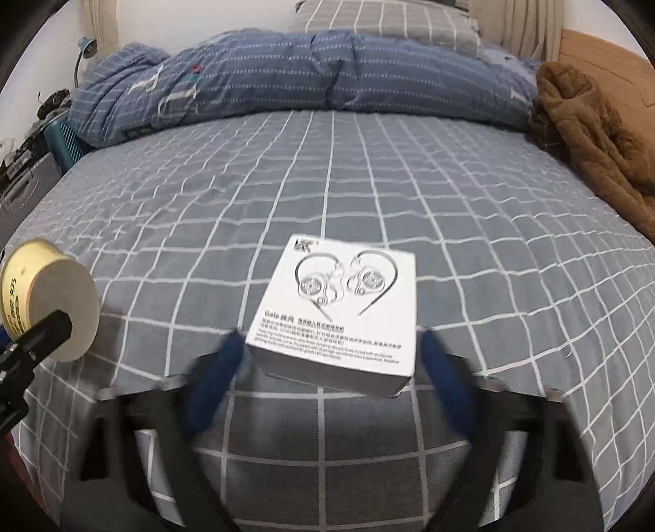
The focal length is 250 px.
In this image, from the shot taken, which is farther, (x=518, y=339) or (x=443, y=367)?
(x=518, y=339)

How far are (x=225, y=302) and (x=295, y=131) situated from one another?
1.254 ft

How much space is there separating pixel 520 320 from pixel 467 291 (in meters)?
0.049

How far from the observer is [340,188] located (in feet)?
0.845

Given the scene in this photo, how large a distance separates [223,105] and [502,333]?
0.691 metres

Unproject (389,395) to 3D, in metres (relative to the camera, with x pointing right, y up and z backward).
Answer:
(0.028, -0.065, -0.113)

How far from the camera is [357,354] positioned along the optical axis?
95mm

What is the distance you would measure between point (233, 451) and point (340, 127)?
503 mm

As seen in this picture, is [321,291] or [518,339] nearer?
[321,291]

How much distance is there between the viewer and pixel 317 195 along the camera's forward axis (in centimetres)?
24.7

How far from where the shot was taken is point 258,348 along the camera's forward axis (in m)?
0.096

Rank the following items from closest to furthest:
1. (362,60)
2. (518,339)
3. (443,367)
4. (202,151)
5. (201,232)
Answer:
(443,367) < (518,339) < (201,232) < (202,151) < (362,60)

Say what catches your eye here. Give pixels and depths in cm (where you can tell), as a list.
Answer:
- rolled blue duvet [286,77]: 44.6 cm
- cup [49,303]
- brown jacket [593,143]
- white earphone box [339,303]: 11.1 cm

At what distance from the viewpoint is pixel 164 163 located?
35.7cm

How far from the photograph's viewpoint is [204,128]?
1.617ft

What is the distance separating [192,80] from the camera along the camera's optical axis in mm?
435

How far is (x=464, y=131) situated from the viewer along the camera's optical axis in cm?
47.1

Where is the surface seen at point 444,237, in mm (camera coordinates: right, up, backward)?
(94, 25, -200)
